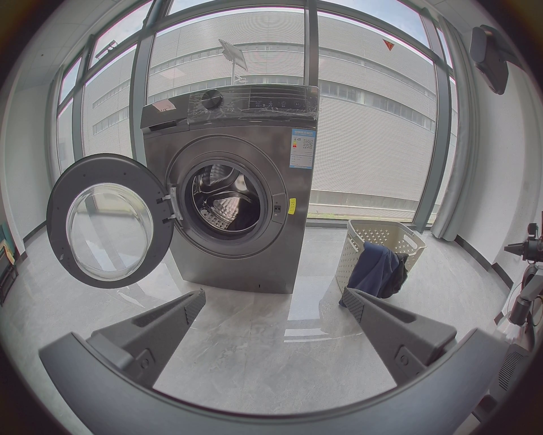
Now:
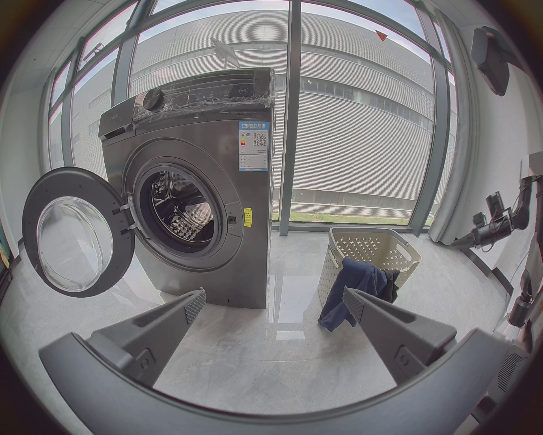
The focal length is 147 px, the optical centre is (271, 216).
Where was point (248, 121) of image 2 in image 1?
[299, 128]
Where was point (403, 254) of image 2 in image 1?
[410, 243]
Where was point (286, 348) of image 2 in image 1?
[313, 327]
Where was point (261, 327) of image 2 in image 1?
[289, 310]
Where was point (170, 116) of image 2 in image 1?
[230, 117]
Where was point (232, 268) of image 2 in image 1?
[270, 253]
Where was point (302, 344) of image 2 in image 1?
[328, 323]
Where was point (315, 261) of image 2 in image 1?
[330, 253]
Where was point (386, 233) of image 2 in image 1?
[395, 226]
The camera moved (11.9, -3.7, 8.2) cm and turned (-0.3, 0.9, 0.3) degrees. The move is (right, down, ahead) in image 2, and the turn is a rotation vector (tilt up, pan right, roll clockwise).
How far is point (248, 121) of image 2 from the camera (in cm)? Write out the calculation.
In image 1: (299, 128)
Lens distortion: too large to triangulate
Estimated depth ≈ 27.7 cm
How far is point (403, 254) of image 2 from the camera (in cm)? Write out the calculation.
In image 1: (410, 243)
Lens distortion: too large to triangulate
Estimated depth ≈ 51.4 cm
